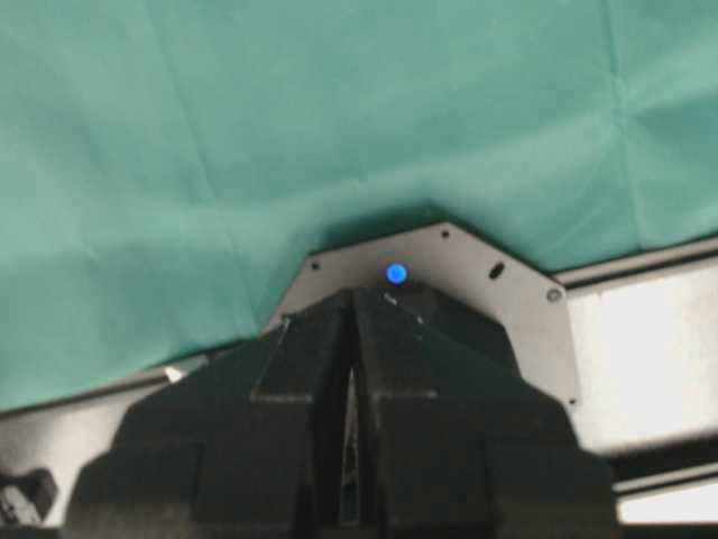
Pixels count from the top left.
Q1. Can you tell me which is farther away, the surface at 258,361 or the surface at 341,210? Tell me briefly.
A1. The farther one is the surface at 341,210.

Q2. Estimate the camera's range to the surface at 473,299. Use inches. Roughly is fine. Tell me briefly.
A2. The surface at 473,299 sits about 16 in away.

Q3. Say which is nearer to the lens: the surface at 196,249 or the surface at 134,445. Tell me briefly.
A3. The surface at 134,445 is nearer the lens.

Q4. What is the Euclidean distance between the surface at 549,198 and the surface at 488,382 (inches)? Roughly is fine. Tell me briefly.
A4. Roughly 14 in in a straight line.

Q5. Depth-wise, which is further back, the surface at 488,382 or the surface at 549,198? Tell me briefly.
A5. The surface at 549,198, by depth.

